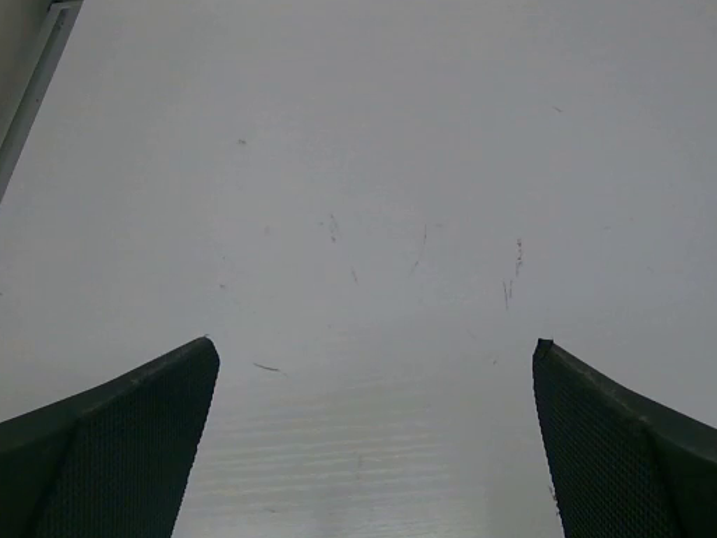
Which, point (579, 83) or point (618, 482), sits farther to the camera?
point (579, 83)

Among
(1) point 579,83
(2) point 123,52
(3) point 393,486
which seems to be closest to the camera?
(3) point 393,486

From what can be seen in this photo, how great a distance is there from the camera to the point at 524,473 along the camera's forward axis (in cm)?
22.6

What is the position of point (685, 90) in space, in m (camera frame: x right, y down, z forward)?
(0.222, -0.122, 0.358)

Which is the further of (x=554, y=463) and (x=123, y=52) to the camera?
(x=123, y=52)

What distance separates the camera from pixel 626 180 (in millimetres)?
315

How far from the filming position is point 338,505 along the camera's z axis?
0.23 m

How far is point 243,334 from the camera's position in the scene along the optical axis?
0.28 metres

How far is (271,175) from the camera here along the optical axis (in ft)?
1.14

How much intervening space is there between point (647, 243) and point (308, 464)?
0.695 ft

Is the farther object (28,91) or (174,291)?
(28,91)

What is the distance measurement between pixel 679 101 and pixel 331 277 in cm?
26.2

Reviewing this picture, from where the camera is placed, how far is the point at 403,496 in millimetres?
227

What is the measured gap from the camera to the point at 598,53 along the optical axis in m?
0.39

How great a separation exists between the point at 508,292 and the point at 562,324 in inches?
1.26

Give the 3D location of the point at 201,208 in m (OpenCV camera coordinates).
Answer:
(-0.095, -0.037, 0.338)

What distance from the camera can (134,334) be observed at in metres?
0.29

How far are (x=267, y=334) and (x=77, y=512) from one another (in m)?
0.20

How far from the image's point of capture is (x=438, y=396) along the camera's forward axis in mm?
251

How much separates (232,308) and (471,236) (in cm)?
13.6

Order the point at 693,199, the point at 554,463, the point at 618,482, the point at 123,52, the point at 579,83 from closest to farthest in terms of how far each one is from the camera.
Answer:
the point at 618,482, the point at 554,463, the point at 693,199, the point at 579,83, the point at 123,52

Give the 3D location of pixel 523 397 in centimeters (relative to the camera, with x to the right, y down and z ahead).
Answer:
(7.6, 5.9, 24.6)

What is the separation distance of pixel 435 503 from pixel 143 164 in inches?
11.09
